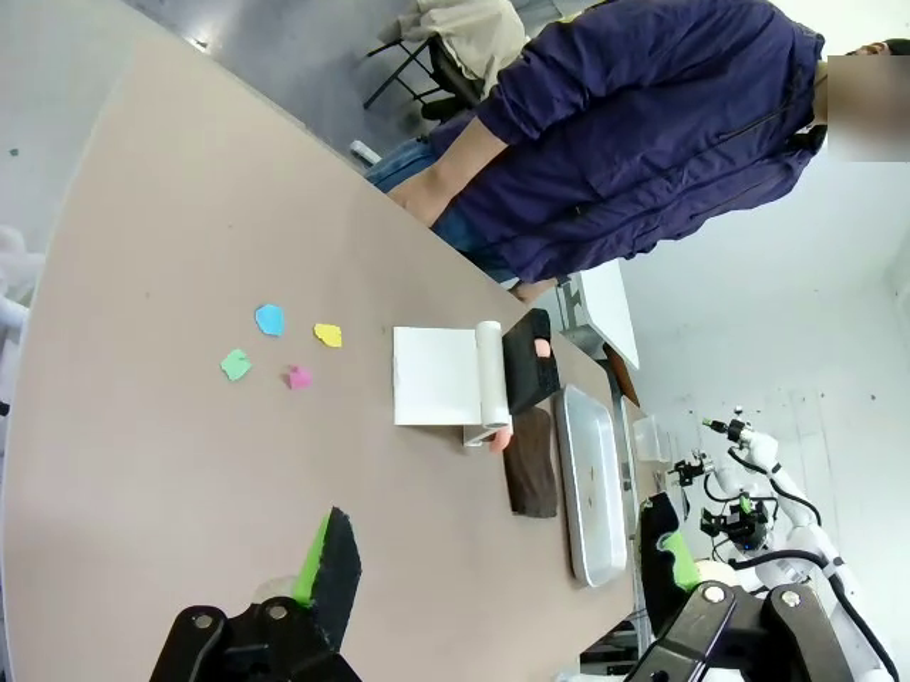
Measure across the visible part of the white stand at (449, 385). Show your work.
Real size ≈ 11.0 cm
Endpoints: (394, 389), (504, 382)
Apparent size = √((504 - 394)² + (389 - 382)²) = 110 px
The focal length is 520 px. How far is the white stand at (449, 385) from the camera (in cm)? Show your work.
Depth = focal length · real size / apparent size = 520 · 11.0 / 110 = 52.0 cm
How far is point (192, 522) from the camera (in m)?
0.29
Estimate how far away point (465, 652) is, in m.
0.49
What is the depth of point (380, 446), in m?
0.47
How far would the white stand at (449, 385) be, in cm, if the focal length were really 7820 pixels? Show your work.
Depth = focal length · real size / apparent size = 7820 · 11.0 / 110 = 782.0 cm
